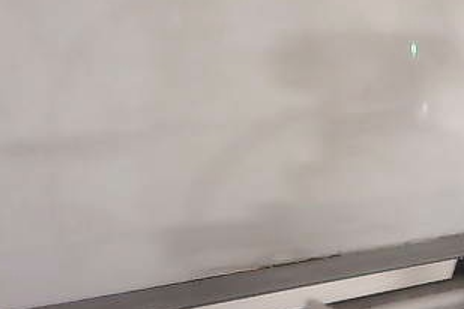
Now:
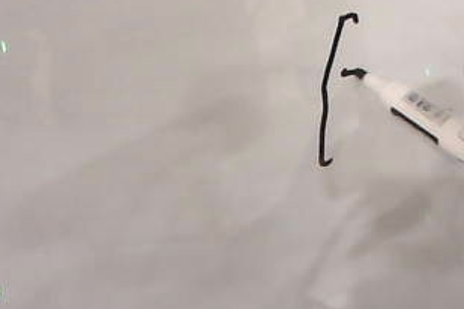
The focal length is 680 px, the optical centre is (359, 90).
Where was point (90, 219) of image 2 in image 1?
out of view
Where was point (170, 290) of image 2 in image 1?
[103, 34]
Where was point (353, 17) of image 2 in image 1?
out of view
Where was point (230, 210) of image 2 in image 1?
out of view
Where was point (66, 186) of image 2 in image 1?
out of view
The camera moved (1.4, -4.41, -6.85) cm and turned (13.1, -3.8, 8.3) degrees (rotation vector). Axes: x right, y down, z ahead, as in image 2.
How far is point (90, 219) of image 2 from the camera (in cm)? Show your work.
In image 1: out of view, so can't triangulate
Depth by eye: about 29.3 cm
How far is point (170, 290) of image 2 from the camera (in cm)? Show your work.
In image 1: (103, 34)
Lens distortion: small
With the camera's turn undone = (103, 34) rotated by (-13.1, 3.8, -8.3) degrees = (156, 224)
Shift in y = 224 - 290 = -66 px
Pixels from centre = 224 - 90 = 134 px
Depth = (focal length * move down - pixels from centre * move ahead) / shift = (680 * (-4.41) - 134 * (-6.85)) / (-66) = (-2998.8 - (-917.9)) / (-66) = -2080.9 / (-66) = 31.5 cm
